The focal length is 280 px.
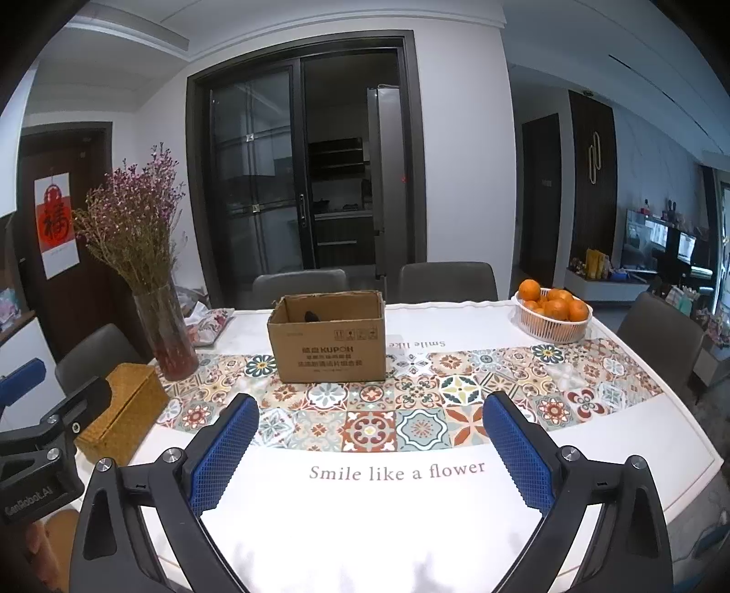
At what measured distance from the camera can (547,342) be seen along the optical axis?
66.0cm

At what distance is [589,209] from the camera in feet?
6.798

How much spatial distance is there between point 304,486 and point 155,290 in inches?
20.52

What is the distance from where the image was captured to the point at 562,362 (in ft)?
1.875

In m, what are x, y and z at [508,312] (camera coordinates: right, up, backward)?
(0.451, 0.007, -0.838)

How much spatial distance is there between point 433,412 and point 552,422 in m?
0.238

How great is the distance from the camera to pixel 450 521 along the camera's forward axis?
29.4 cm

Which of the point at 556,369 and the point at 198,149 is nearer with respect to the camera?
the point at 556,369

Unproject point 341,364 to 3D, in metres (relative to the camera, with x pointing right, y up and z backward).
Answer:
(-0.057, -0.101, -0.564)

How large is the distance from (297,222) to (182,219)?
0.871 meters

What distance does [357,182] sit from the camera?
140.41 inches

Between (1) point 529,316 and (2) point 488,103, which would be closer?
(1) point 529,316

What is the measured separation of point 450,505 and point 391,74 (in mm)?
3848

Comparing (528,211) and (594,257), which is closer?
(594,257)

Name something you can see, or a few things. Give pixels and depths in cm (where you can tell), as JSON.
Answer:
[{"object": "patterned tile runner", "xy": [410, 410], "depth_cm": 50.1}, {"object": "open cardboard box", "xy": [329, 351], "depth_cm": 54.9}, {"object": "counter", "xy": [365, 524], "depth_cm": 30.3}, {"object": "woven wicker box", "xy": [122, 415]}]

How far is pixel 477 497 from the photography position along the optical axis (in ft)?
1.055

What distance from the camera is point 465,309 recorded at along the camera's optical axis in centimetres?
87.1

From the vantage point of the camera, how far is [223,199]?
1.655 metres
